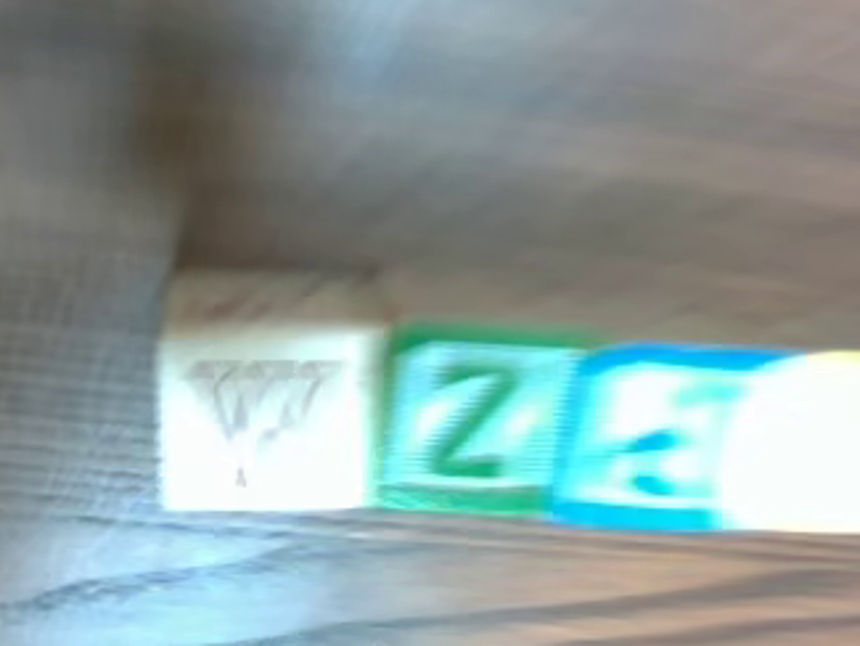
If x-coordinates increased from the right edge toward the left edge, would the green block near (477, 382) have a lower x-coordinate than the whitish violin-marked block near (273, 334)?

yes

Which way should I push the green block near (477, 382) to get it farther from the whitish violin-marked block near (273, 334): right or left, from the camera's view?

right

